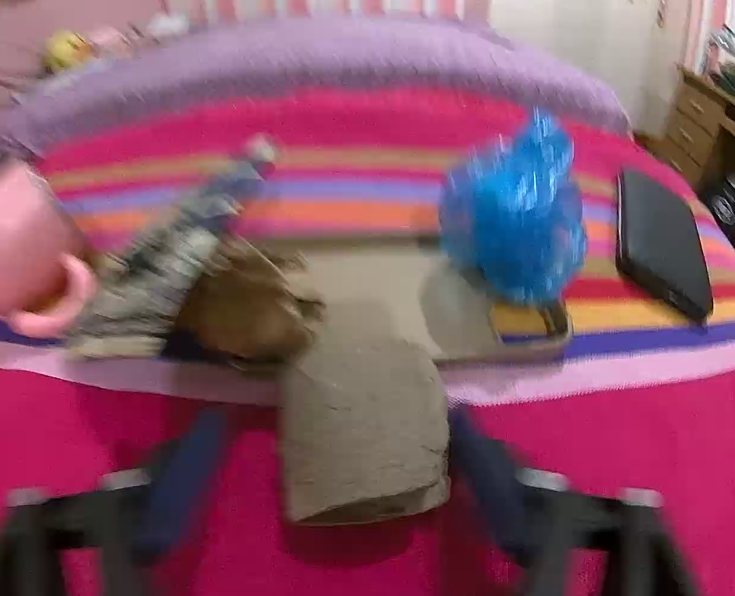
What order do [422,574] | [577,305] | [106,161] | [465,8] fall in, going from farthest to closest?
[465,8]
[106,161]
[577,305]
[422,574]

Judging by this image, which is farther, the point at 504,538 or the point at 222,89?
the point at 222,89

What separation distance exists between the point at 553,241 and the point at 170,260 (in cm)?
14.0

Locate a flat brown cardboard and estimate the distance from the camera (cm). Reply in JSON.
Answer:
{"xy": [366, 441], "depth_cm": 9.7}

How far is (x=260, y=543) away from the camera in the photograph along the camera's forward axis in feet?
0.304

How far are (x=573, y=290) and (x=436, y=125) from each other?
0.162 meters

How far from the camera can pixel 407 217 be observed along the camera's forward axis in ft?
0.651

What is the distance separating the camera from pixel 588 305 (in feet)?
0.552

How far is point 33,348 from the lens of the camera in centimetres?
12.7

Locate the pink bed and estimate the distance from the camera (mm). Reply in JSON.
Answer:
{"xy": [93, 470], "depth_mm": 98}

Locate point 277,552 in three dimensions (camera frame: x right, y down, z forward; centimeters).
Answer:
(-2.6, 7.8, 9.1)

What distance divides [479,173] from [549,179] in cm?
3.0

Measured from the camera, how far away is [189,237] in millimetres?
105

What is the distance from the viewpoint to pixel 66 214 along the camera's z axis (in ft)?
0.436

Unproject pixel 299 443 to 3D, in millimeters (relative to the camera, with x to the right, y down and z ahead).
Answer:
(-19, 42, 100)

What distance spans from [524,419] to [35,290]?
0.754 ft

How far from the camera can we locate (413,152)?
0.242 metres

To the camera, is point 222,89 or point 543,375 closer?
point 543,375

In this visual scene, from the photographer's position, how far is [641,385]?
5.34 inches
